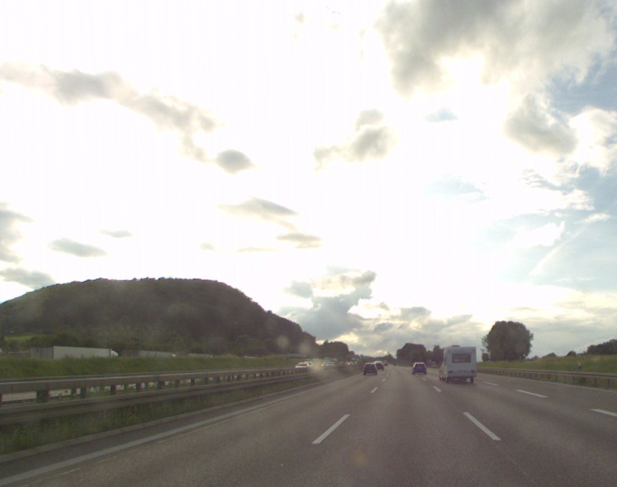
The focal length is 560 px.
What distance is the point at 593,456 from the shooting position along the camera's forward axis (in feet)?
24.6

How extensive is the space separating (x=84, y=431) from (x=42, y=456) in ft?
7.64

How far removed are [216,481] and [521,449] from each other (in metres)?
4.85

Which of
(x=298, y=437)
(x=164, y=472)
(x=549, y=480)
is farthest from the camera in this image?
(x=298, y=437)

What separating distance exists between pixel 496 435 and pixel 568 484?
4.56 metres

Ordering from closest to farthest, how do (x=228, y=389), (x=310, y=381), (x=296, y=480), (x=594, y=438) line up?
(x=296, y=480), (x=594, y=438), (x=228, y=389), (x=310, y=381)

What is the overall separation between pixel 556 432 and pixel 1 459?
9898 millimetres

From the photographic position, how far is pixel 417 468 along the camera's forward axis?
24.0 ft

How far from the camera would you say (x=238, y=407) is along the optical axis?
782 inches

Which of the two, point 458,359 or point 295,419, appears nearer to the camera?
point 295,419

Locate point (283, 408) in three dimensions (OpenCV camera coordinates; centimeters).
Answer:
(-77, 538, 1836)

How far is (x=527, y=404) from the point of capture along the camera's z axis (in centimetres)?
1708

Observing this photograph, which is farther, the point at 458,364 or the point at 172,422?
the point at 458,364

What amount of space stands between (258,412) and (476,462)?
11.0 meters

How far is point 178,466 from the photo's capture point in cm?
838

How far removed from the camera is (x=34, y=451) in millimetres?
10334

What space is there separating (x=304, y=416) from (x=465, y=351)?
881 inches

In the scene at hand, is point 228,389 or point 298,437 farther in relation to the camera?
point 228,389

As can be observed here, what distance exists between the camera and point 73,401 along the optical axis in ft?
40.9

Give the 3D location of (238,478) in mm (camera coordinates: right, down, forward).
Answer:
(-913, 3049, 7269)

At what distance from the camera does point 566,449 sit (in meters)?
8.18

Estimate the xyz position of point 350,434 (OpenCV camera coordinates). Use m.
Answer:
(0.88, 3.87, 11.16)

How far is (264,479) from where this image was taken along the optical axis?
717 cm
